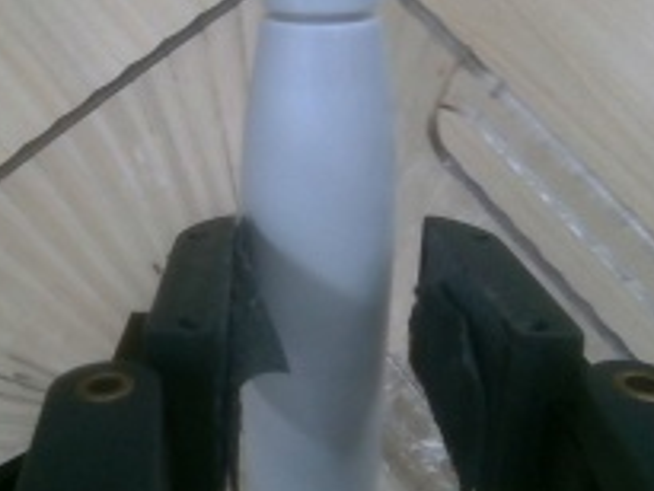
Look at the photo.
Along the camera's viewing axis, the container at (74, 208) is 8.1 inches out.
The camera depth at the toothbrush at (317, 208) is 3.4 inches.
The range offset of the point at (199, 90) beyond the point at (250, 221) is 5.0 inches.
The distance from the camera to the point at (103, 390) is 2.8 inches.
